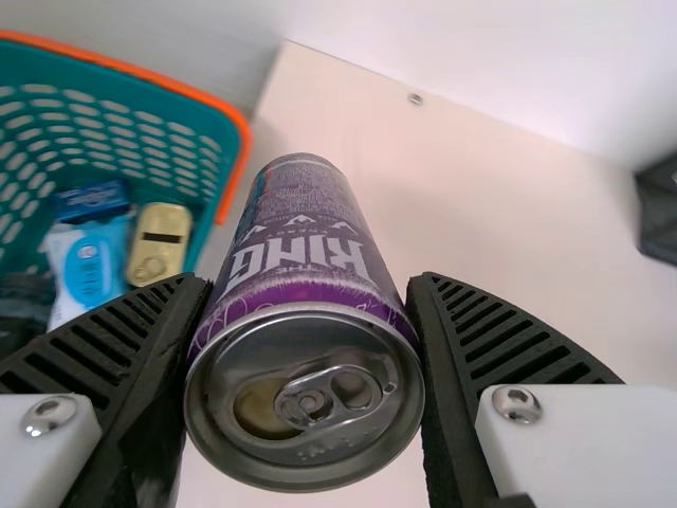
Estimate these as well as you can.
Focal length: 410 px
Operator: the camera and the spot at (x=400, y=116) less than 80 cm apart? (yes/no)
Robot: yes
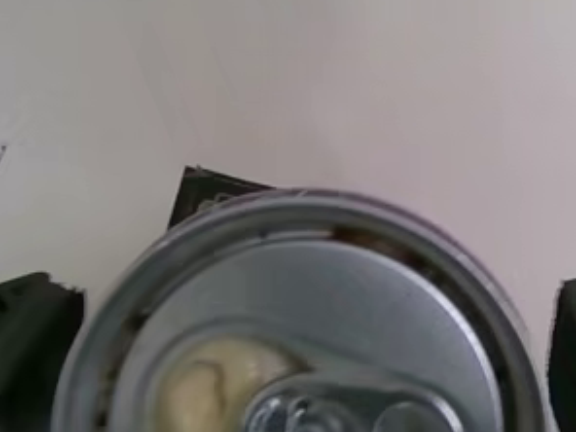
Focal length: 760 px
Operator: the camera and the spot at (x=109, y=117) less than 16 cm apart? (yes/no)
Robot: no
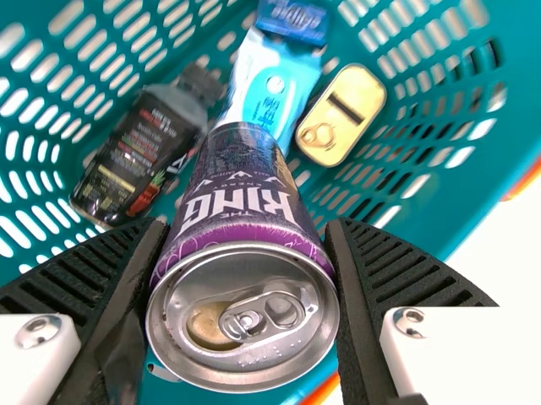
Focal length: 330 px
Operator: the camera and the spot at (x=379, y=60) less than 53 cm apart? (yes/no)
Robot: yes
